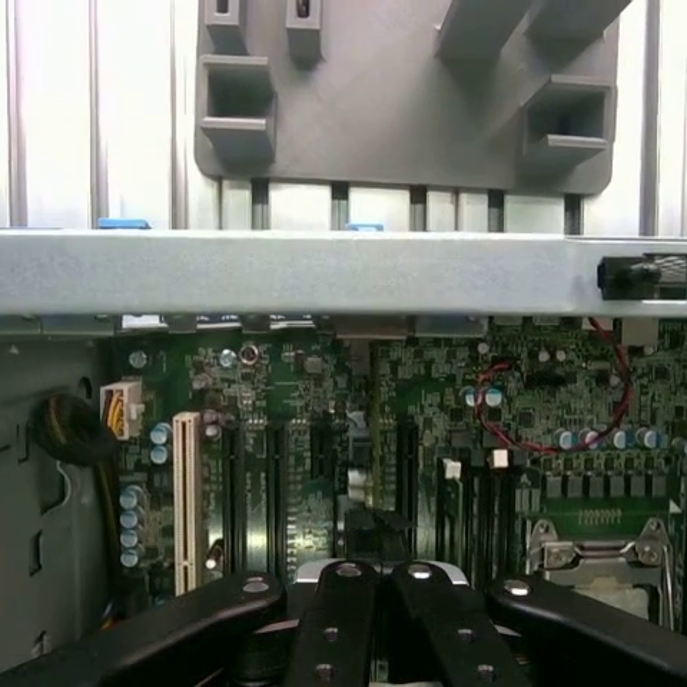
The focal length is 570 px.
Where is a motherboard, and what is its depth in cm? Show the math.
Position in the image: (503, 444)
Opposite edges: (120, 463), (686, 473)
Size in the image = sqrt((686 - 120)^2 + (473 - 463)^2) = 566 px
True size ≈ 27.3 cm
Depth = focal length * true size / size in the image = 570 * 27.3 / 566 = 27.5 cm
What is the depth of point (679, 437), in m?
0.273
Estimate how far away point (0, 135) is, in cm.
27.7
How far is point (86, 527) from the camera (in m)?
0.247
